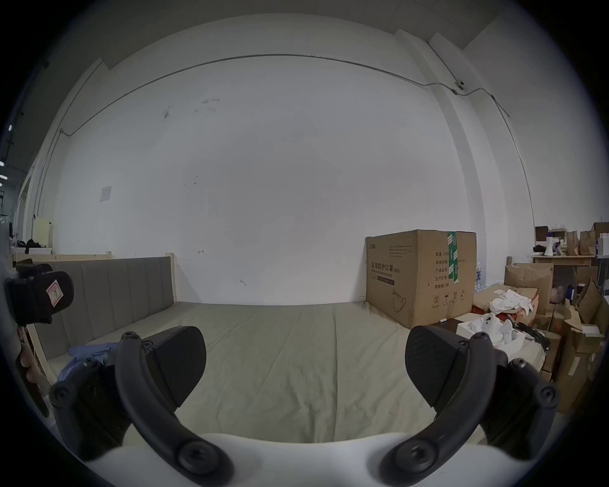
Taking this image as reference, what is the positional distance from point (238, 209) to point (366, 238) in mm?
993

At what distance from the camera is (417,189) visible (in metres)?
1.39

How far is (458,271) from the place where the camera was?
2.456ft

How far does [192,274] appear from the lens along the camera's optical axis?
1.20 metres

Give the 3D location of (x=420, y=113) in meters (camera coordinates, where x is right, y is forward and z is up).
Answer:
(1.344, 1.439, 1.517)

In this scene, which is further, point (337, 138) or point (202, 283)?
point (337, 138)

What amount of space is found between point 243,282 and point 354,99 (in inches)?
77.70

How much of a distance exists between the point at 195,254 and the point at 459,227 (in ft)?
8.13

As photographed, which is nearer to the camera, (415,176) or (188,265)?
(188,265)

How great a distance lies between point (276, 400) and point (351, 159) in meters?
1.56

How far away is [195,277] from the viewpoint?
1.20 m

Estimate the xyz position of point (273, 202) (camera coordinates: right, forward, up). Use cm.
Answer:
(-22.3, 128.1, 30.5)

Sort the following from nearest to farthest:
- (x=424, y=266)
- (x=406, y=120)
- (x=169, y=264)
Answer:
1. (x=424, y=266)
2. (x=169, y=264)
3. (x=406, y=120)

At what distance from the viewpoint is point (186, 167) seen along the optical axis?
1.22m

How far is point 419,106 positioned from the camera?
4.741 feet

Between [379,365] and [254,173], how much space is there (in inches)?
54.50

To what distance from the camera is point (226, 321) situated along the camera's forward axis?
0.89 metres

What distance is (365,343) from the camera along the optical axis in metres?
0.66

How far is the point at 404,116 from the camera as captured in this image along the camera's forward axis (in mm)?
1416

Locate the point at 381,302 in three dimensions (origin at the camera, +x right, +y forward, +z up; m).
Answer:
(0.501, 1.060, -0.381)

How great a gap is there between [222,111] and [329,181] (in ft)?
3.96

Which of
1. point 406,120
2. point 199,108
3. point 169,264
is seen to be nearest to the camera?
point 169,264

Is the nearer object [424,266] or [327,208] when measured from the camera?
[424,266]
